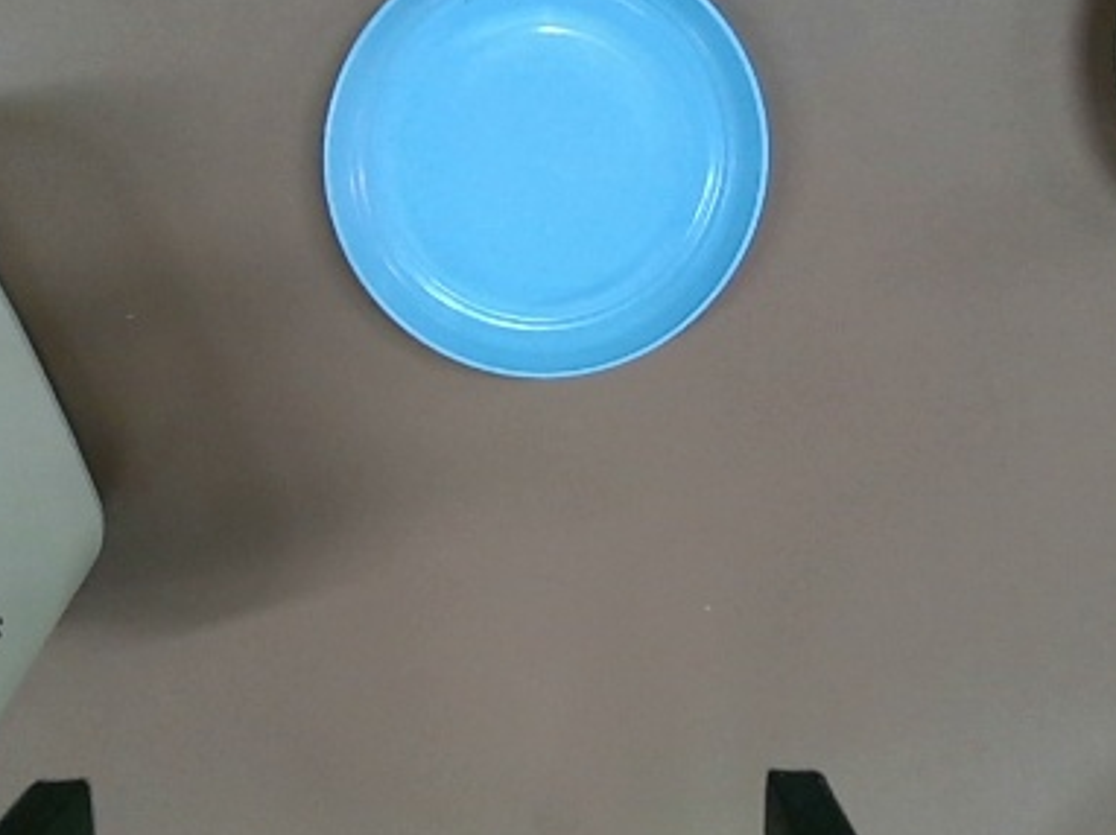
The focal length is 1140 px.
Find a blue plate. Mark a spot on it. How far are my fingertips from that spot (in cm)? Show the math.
Where the fingertips would meet: pixel (438, 796), depth: about 16.4 cm
Blue plate: pixel (547, 109), depth: about 51.2 cm
Ahead = object depth - fingertip depth = 51.2 - 16.4 = 34.8 cm
Right of the fingertips: about 2.8 cm
Down from the fingertips: about -18.0 cm
Total distance = sqrt(ahead^2 + right^2 + down^2) = sqrt(34.8^2 + 2.8^2 + (-18.0)^2) = 39.3 cm
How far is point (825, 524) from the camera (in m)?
0.598
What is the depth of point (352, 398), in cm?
56.0
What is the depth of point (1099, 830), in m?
0.676
